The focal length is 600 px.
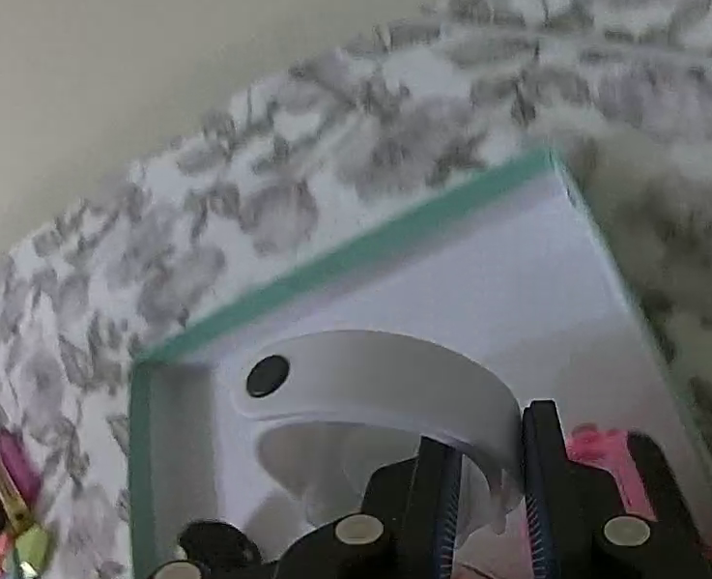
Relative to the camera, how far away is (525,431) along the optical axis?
112 millimetres

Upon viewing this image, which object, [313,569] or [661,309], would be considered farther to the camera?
[661,309]

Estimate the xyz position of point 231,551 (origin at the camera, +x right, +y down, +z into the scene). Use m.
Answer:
(-0.055, 0.107, 0.226)

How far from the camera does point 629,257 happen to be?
0.683 ft

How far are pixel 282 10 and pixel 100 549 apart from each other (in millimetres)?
363

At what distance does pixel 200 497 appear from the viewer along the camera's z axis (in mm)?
268

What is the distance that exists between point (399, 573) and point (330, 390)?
0.036 m

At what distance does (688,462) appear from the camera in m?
0.162

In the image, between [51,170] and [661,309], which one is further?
[51,170]

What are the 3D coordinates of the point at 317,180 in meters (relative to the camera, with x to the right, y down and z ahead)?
(-0.022, -0.060, 0.327)

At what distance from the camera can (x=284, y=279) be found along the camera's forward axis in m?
0.262

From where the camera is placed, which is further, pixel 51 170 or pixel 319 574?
pixel 51 170

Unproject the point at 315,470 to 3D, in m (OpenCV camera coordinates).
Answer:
(-0.011, 0.043, 0.138)

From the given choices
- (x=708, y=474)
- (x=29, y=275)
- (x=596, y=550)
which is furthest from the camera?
(x=29, y=275)

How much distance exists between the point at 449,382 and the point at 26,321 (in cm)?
47.3

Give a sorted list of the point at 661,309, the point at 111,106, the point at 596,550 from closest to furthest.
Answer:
the point at 596,550
the point at 661,309
the point at 111,106

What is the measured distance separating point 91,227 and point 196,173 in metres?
0.130

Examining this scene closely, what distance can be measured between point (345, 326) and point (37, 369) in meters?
0.285

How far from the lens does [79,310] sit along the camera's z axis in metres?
0.415

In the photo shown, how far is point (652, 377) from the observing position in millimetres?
182

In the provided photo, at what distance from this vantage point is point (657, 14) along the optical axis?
25.6 centimetres

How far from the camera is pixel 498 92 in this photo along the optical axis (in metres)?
0.286

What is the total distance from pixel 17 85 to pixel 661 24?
489 mm
